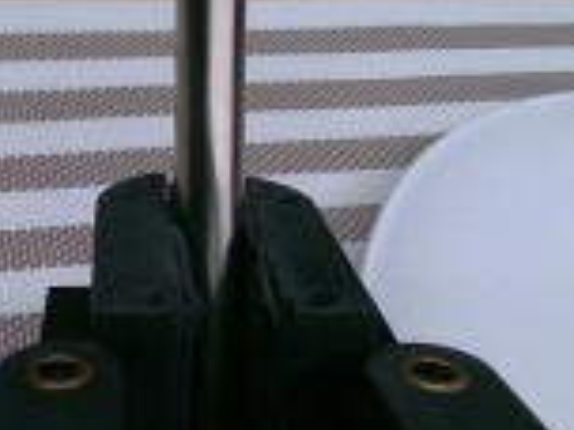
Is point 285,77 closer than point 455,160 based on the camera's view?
No

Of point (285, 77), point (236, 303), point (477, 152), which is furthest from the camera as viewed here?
point (285, 77)

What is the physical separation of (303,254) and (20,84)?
147mm

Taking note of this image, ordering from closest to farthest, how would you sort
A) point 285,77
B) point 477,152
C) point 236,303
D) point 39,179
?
point 236,303
point 39,179
point 477,152
point 285,77

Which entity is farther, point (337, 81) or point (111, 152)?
point (337, 81)

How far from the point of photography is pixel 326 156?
0.226 meters

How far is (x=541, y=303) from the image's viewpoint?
0.208 meters

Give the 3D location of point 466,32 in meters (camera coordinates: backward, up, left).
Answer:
(-0.276, 0.059, -0.056)

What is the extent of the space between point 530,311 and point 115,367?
0.502ft

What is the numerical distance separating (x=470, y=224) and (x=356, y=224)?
27mm

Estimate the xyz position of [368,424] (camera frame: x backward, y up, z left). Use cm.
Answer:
(-7.6, -1.9, -0.7)

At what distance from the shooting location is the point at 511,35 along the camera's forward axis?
0.281 meters

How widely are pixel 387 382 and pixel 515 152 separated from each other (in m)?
0.160

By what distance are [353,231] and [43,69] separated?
0.094 meters

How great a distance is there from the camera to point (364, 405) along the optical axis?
0.078 meters

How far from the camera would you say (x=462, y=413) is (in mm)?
71

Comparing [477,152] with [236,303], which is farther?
[477,152]

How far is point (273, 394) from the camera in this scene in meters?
0.082

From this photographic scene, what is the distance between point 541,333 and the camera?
0.665 feet

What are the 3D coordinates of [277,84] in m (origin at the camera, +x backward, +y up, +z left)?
(-0.238, 0.037, 0.004)

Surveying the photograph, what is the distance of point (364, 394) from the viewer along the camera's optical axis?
77 mm

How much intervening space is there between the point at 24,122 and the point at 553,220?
0.449ft

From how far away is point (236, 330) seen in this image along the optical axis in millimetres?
90
